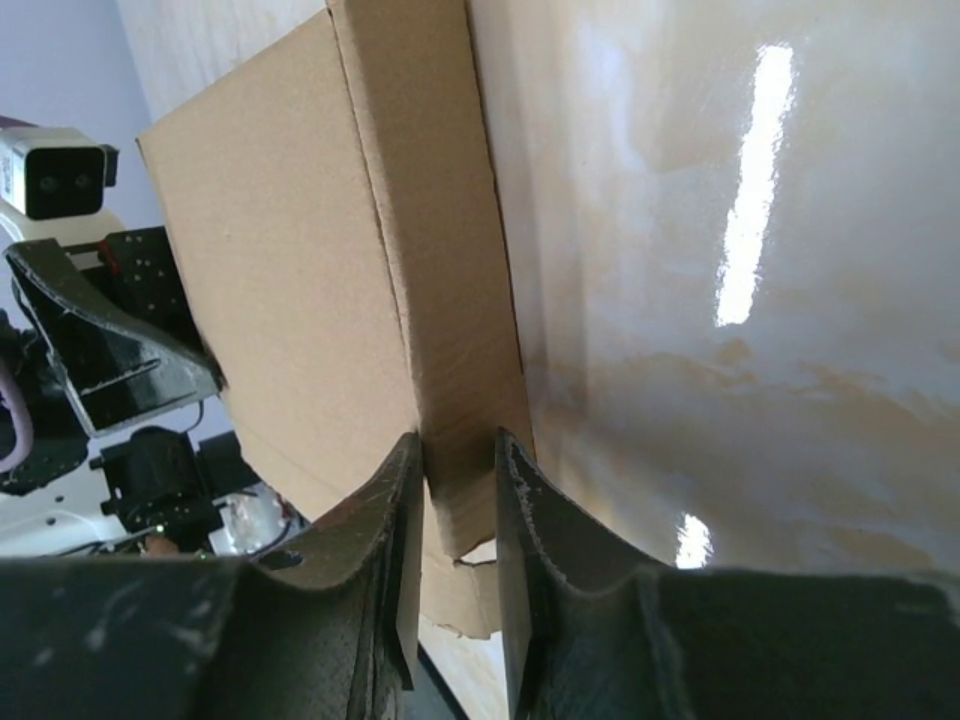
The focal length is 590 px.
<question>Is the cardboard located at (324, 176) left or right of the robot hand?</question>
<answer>left</answer>
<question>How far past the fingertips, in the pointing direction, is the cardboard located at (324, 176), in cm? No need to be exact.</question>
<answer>4</answer>
